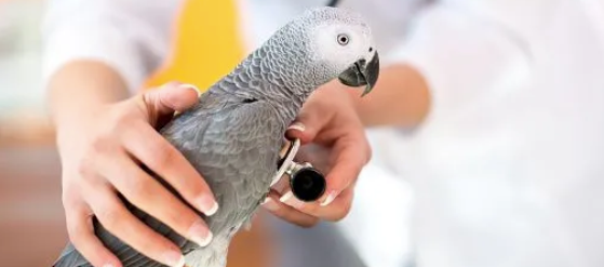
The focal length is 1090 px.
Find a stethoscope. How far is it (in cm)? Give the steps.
Position in the image: (299, 175)
Opposite edges: (284, 154), (318, 198)
Size in the image = √((318 − 284)² + (198 − 154)²) = 56 px
Actual size ≈ 3.5 cm
Distance = focal length × actual size / size in the image = 1090 × 3.5 / 56 = 68.1 cm
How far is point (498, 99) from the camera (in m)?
0.984
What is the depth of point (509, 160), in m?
0.982
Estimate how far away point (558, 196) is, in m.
0.948
